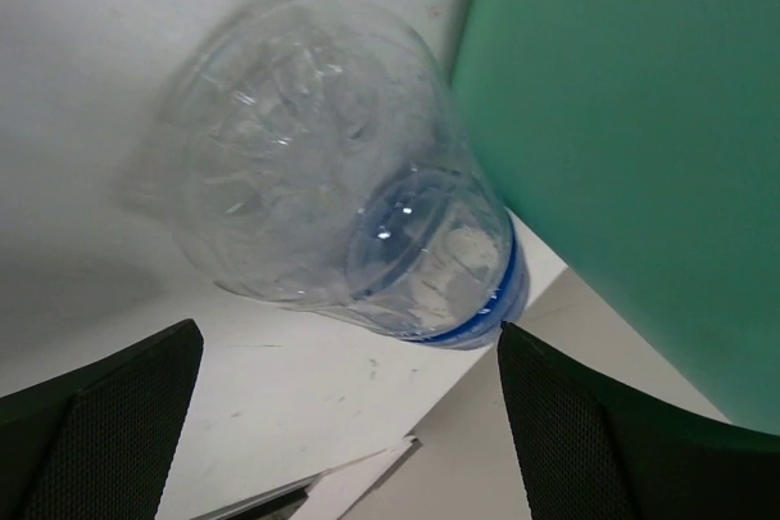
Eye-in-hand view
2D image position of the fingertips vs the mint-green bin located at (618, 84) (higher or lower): lower
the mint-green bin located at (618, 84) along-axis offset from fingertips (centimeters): 2.7
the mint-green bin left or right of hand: right
